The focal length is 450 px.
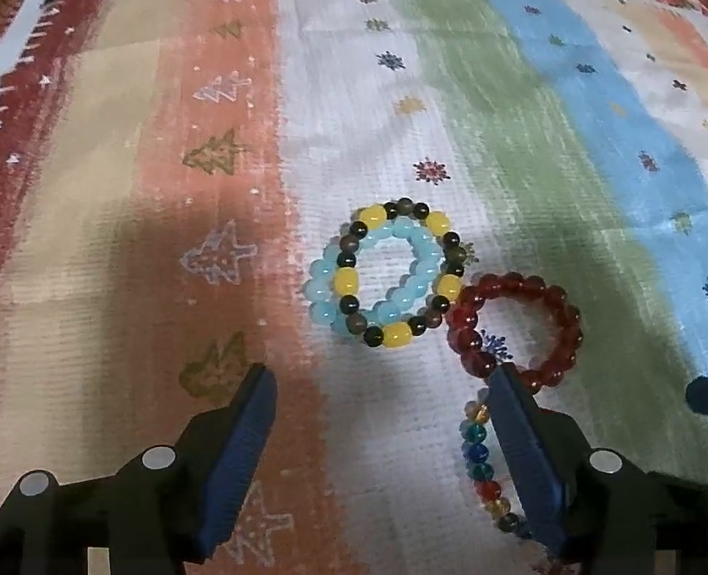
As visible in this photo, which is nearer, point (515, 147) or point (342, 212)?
point (342, 212)

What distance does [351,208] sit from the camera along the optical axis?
0.824 ft

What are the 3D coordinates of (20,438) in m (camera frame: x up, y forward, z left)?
(-0.078, 0.170, 0.168)

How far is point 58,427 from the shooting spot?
0.177 meters

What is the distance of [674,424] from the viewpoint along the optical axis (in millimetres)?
203

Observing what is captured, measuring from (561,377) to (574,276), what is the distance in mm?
67

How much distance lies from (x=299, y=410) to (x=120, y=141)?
0.212m

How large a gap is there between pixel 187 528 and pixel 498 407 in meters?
0.078

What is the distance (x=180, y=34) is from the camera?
31.9 cm

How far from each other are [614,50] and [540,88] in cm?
16.9

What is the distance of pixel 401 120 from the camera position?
28.8 cm

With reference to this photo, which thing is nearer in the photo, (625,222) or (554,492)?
(554,492)

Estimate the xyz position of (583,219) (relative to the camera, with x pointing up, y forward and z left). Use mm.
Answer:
(44, 266, -150)

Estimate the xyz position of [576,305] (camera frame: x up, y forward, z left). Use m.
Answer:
(-0.011, 0.236, -0.127)

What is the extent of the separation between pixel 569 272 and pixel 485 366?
0.278ft

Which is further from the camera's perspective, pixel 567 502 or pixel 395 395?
pixel 395 395

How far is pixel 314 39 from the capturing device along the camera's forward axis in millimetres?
325

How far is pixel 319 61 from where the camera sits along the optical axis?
12.23 inches

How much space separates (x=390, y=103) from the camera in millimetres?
296

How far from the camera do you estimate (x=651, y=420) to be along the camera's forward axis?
0.205 meters

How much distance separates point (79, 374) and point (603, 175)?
35.6 centimetres

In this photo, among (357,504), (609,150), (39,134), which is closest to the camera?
(357,504)

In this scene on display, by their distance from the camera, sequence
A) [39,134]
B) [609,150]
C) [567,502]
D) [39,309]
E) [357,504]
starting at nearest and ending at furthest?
[567,502] < [357,504] < [39,309] < [39,134] < [609,150]
